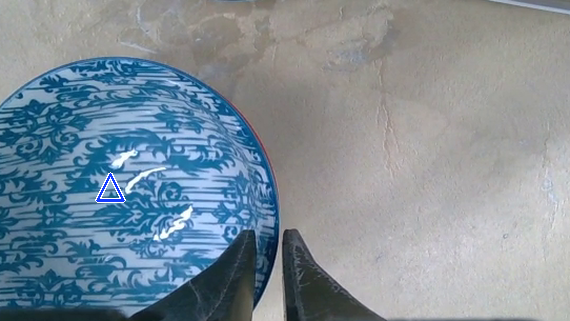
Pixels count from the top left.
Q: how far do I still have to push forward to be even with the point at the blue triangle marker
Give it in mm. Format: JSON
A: {"estimate_mm": 30}
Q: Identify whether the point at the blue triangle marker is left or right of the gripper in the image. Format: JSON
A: {"estimate": "left"}
